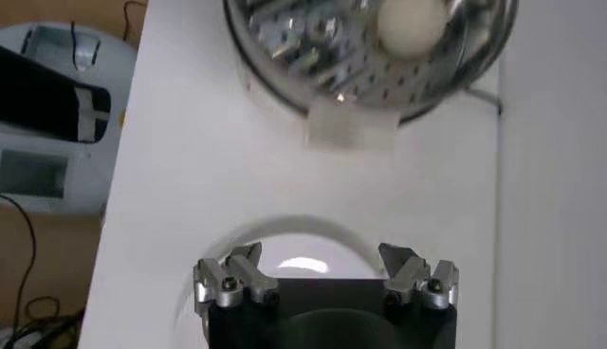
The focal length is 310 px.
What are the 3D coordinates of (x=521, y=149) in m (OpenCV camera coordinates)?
(0.339, -0.042, 0.487)

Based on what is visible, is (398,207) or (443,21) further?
(398,207)

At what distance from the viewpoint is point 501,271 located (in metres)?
0.49

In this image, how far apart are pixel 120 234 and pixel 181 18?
12.80 inches

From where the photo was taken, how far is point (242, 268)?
16.7 centimetres

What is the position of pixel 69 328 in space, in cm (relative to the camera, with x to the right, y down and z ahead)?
(-64.6, 41.5, 83.8)

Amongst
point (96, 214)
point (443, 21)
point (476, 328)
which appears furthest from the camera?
point (96, 214)

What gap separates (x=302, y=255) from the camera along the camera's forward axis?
44.1 centimetres

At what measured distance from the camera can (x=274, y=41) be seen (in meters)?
0.33

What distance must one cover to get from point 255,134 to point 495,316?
1.518ft

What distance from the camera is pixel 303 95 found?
32.2 centimetres

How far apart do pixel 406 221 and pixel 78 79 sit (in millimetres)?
1019

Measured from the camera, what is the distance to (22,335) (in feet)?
2.63

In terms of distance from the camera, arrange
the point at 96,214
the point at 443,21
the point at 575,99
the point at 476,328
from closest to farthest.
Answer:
the point at 443,21 → the point at 575,99 → the point at 476,328 → the point at 96,214

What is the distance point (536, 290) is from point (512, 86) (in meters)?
0.32

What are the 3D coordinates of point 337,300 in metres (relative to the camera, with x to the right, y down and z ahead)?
(0.014, 0.060, 0.149)

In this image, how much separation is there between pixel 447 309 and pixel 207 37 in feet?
1.55

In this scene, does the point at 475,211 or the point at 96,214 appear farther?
the point at 96,214

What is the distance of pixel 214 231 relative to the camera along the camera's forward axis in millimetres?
434

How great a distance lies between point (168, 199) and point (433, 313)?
1.258 feet

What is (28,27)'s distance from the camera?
0.94 m

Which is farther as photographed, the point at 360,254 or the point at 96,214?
the point at 96,214

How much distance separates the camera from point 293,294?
6.03 inches
